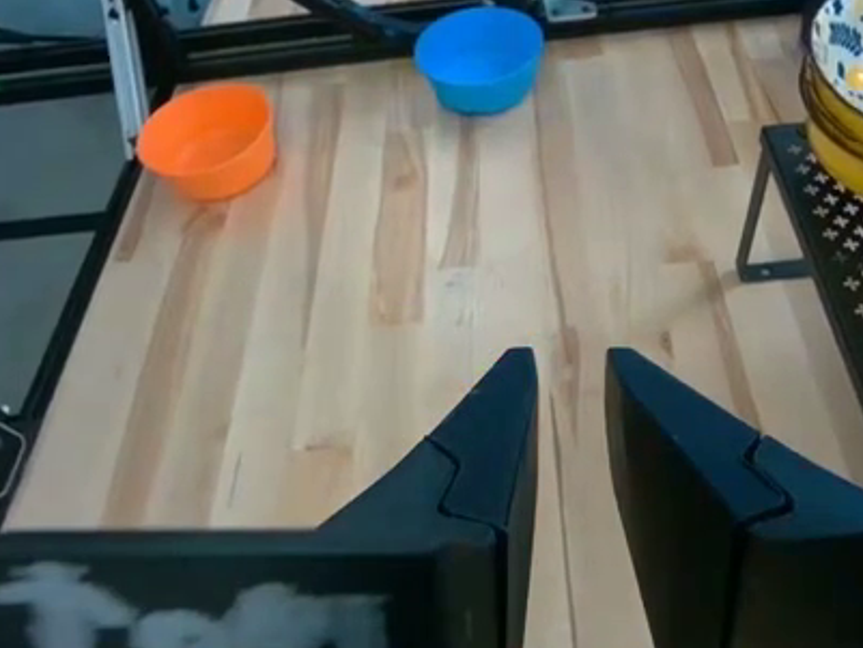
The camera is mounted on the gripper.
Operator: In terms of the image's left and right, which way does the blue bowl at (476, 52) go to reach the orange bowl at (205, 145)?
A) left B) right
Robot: A)
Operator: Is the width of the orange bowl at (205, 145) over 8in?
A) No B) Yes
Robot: A)
